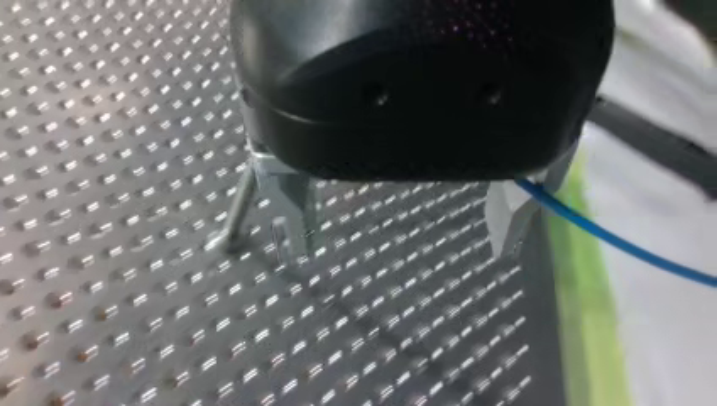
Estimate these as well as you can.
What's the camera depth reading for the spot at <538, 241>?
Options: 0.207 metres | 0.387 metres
0.387 metres
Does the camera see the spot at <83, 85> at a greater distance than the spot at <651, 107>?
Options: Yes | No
No
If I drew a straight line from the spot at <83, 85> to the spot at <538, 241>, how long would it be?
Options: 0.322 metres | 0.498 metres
0.322 metres
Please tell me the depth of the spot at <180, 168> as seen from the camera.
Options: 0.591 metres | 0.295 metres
0.295 metres
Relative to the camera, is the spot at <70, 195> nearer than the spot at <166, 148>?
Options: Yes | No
Yes
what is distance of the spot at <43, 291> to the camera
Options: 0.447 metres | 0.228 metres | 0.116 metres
0.228 metres
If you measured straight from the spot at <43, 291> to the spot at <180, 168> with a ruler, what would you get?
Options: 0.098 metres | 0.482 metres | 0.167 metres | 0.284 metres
0.098 metres
